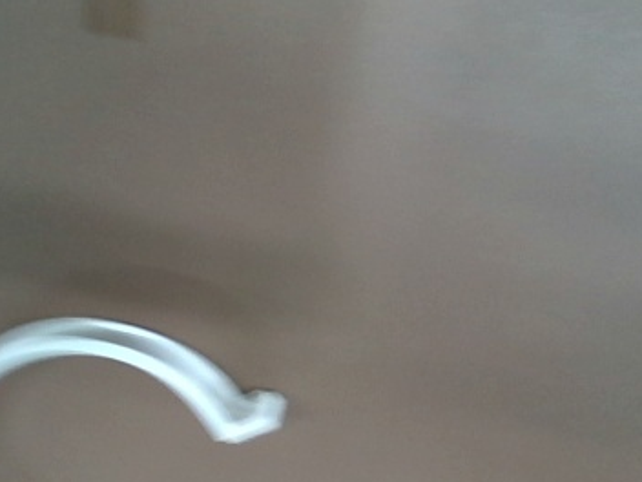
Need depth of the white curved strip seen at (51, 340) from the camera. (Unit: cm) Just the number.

32.4

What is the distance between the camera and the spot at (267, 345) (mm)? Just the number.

342

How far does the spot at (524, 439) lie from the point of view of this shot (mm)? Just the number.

361

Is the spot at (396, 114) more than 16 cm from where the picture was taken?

Yes

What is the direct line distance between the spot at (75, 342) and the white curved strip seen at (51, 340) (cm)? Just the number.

1.2

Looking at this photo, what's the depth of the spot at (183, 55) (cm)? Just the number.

30.3

